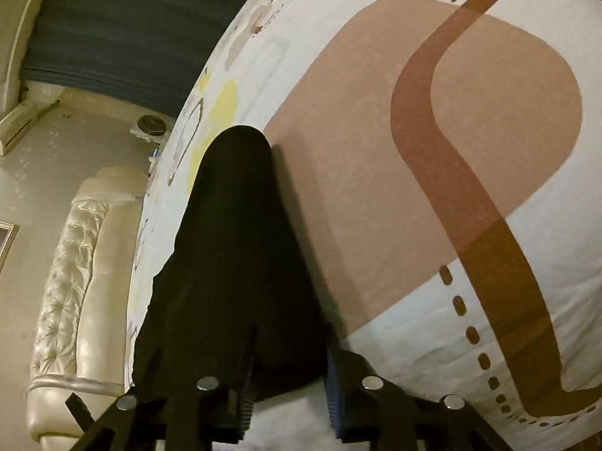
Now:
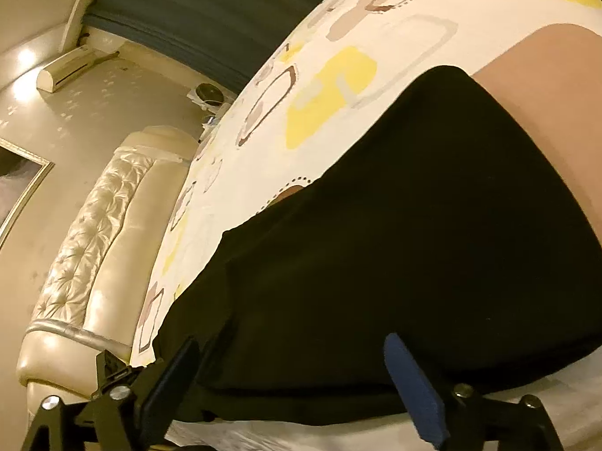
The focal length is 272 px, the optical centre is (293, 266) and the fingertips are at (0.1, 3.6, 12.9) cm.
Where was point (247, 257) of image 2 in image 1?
[159, 300]
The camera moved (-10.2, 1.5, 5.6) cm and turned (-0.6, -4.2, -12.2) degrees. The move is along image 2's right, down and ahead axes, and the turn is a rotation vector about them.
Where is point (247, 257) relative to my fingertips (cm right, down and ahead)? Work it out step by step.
In image 1: (159, 300)
Lens distortion: too large to triangulate
Depth: about 25.9 cm
Right of the camera = (x - centre x) * depth / focal length = (247 - 293) * 25.9 / 272 = -4.4 cm
Down from the camera = (y - centre y) * depth / focal length = (257 - 266) * 25.9 / 272 = -0.9 cm
Offset = (right, down, depth) - fingertips = (-4.4, -0.9, 25.9) - (0.1, 3.6, 12.9) = (-4.5, -4.5, 13.0) cm
Between the fingers? no
